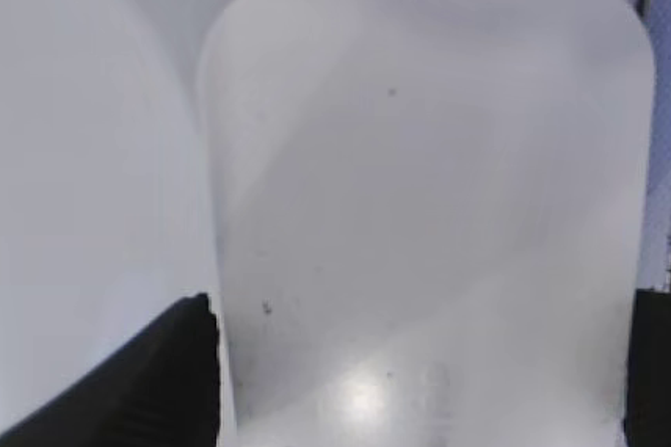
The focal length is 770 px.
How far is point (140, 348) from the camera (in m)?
0.099
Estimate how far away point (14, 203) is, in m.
0.148
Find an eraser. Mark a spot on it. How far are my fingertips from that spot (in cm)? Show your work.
Where the fingertips would meet: pixel (421, 343), depth ≈ 12.1 cm
Eraser: pixel (425, 195), depth ≈ 11.1 cm
Forward = object depth − fingertip depth = 11.1 − 12.1 = -1.0 cm
Right of the fingertips ≈ 0.1 cm
Down from the fingertips ≈ -2.3 cm
Straight-line distance = √(forward² + right² + down²) = √((-1.0)² + 0.1² + (-2.3)²) = 2.5 cm
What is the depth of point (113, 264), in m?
0.155
